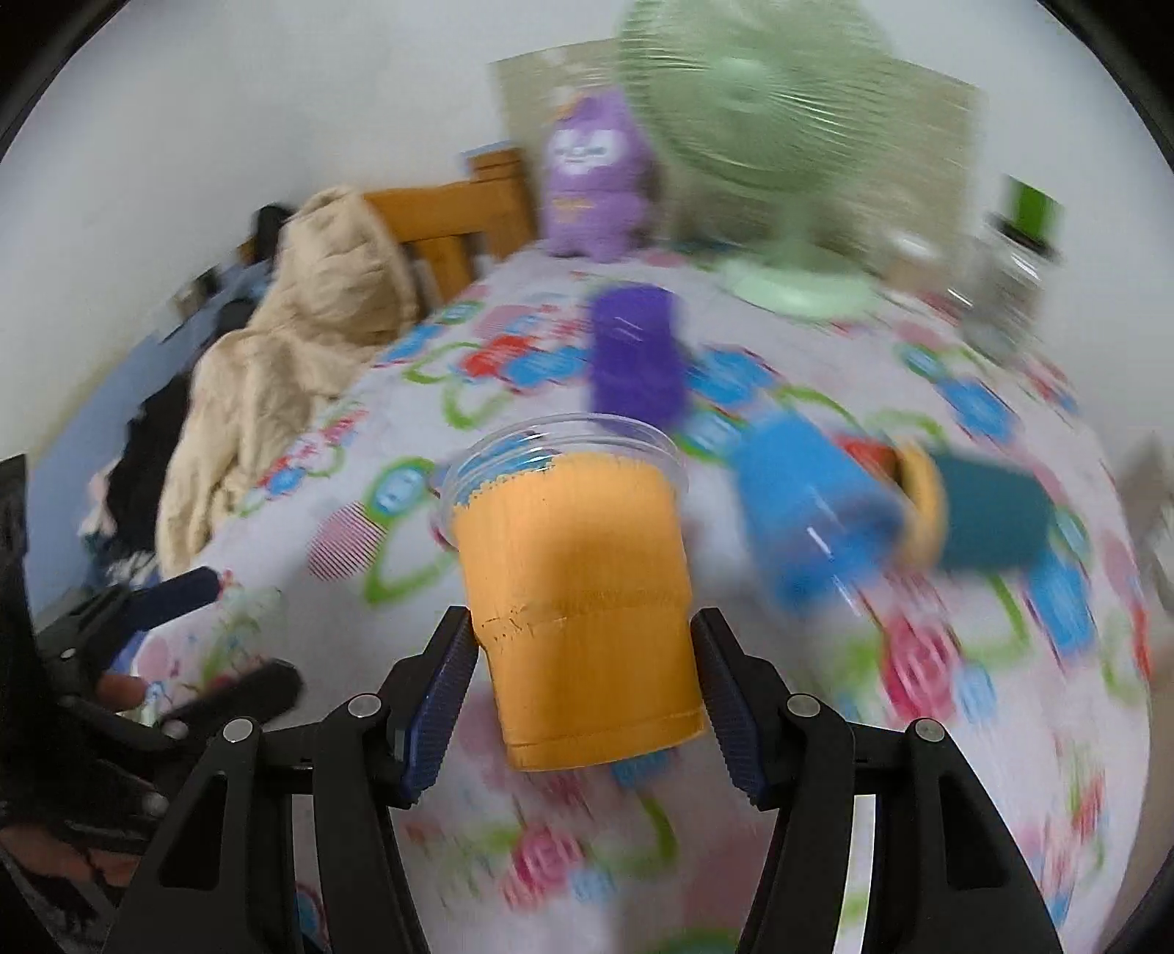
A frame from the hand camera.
In the comparison between the purple cup at (637, 365) and the blue cup at (825, 525), the closer to the camera is the blue cup.
To grasp the purple cup at (637, 365), the gripper must open about 0.05 m.
